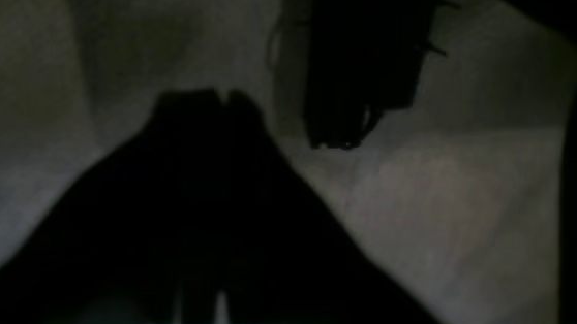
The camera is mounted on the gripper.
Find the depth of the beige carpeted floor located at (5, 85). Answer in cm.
About 68.8 cm
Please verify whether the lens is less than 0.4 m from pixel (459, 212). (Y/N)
N
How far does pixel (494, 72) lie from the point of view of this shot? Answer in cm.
About 81.5 cm
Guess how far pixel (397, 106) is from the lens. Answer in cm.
About 71.6 cm
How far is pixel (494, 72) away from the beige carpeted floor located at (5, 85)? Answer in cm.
About 65.5 cm
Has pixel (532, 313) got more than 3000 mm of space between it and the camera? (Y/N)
N
